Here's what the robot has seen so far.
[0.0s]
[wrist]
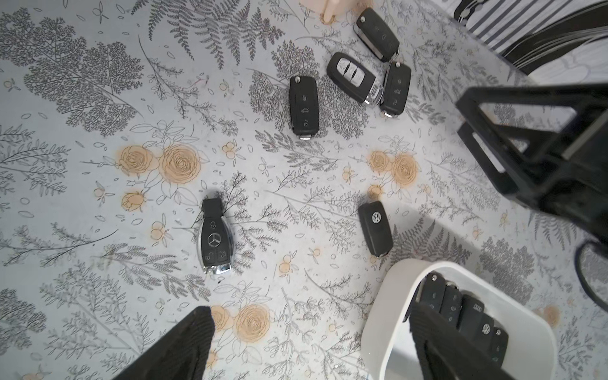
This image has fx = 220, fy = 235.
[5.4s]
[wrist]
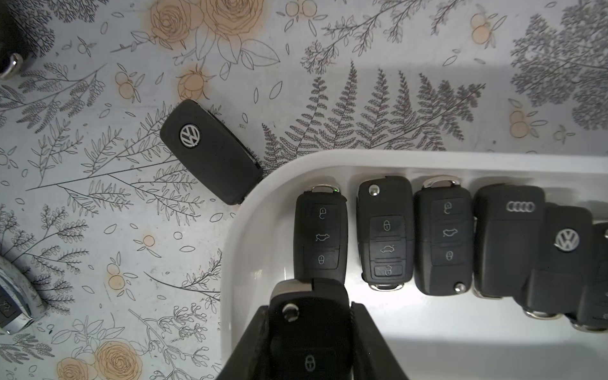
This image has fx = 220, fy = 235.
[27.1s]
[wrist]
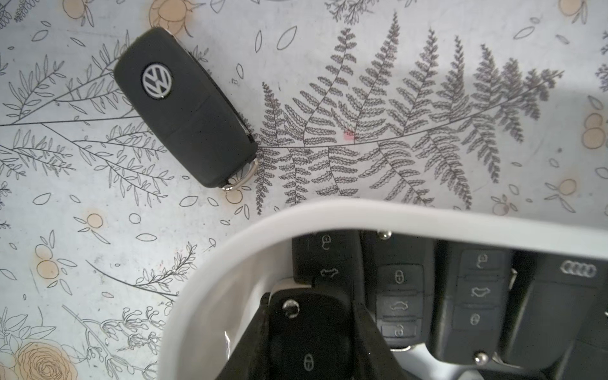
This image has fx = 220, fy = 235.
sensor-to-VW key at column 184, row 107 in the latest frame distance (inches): 3.7
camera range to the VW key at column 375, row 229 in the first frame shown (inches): 10.6
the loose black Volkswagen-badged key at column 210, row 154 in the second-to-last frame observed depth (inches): 5.2
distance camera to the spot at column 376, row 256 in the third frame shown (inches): 3.9
